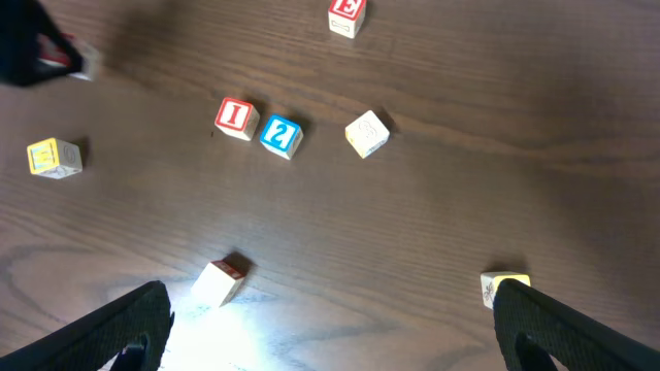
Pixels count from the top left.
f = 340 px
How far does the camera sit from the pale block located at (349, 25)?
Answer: About 0.340 m
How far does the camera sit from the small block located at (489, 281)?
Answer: About 0.292 m
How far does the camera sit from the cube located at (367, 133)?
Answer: About 0.312 m
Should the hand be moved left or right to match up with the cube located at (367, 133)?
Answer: Right
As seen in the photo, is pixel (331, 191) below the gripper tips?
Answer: No
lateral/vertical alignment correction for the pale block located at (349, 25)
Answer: Right: 0.020 m; up: 0.077 m
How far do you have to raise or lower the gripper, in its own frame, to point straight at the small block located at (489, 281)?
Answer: Down: 0.129 m
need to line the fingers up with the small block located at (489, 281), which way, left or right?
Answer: Right
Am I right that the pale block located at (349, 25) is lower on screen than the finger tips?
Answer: No
